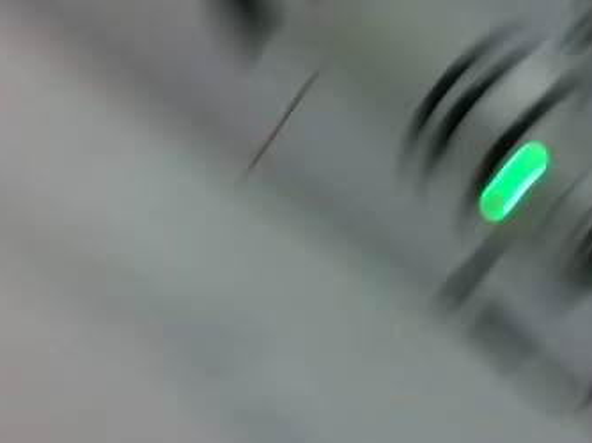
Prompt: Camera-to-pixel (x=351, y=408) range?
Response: Somewhere near 688 mm.

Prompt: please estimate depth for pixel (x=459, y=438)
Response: Somewhere near 743 mm.

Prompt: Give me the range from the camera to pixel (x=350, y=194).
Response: That's 763 mm.

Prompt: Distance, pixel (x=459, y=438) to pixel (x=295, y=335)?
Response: Around 139 mm.

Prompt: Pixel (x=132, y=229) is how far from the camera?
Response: 708 mm or so.

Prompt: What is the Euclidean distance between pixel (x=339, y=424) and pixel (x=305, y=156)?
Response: I get 195 mm.

